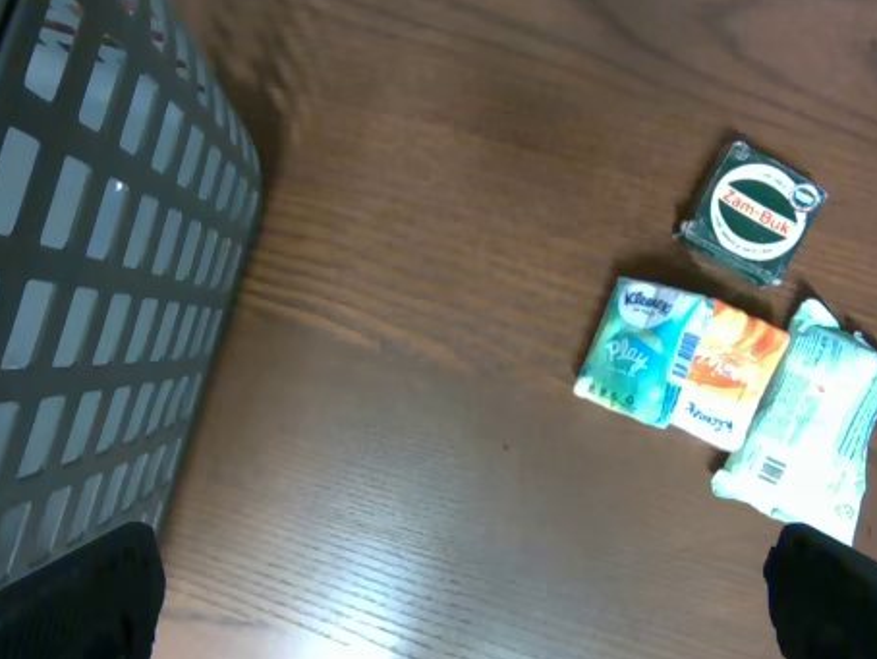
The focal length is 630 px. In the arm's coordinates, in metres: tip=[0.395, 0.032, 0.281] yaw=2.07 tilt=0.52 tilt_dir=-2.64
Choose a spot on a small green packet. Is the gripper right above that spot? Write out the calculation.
Small green packet: at (760, 201)
Going straight down, the gripper lands at: (456, 425)
Gap right in the picture ≈ 0.172 m
Gap up in the picture ≈ 0.132 m
Picture right, in the arm's axes = (cos(yaw), sin(yaw)) = (cos(2.07), sin(2.07)) = (-0.479, 0.878)
Picture up, in the arm's axes = (-sin(yaw), cos(yaw)) = (-0.878, -0.479)
Move = gap right × picture right + gap up × picture up = 0.172 × (-0.479, 0.878) + 0.132 × (-0.878, -0.479) = (-0.198, 0.088) m
Goal = tip + move = (0.395, 0.032) + (-0.198, 0.088) = (0.197, 0.120) m
Distance to move = √((-0.198)² + 0.088²) = 0.217 m
Lined up (within 0.02 m)? 0.217 ≥ 0.02, so no
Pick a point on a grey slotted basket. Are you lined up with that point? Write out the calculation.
Grey slotted basket: at (18, 402)
Going straight down, the gripper lands at: (456, 425)
Gap right in the picture ≈ -0.133 m
Gap up in the picture ≈ 0.019 m
Picture right, in the arm's axes = (cos(yaw), sin(yaw)) = (cos(2.07), sin(2.07)) = (-0.479, 0.878)
Picture up, in the arm's axes = (-sin(yaw), cos(yaw)) = (-0.878, -0.479)
Move = gap right × picture right + gap up × picture up = -0.133 × (-0.479, 0.878) + 0.019 × (-0.878, -0.479) = (0.047, -0.126) m
Goal = tip + move = (0.395, 0.032) + (0.047, -0.126) = (0.442, -0.094) m
Distance to move = √(0.047² + (-0.126)²) = 0.134 m
Lined up (within 0.02 m)? 0.134 ≥ 0.02, so no
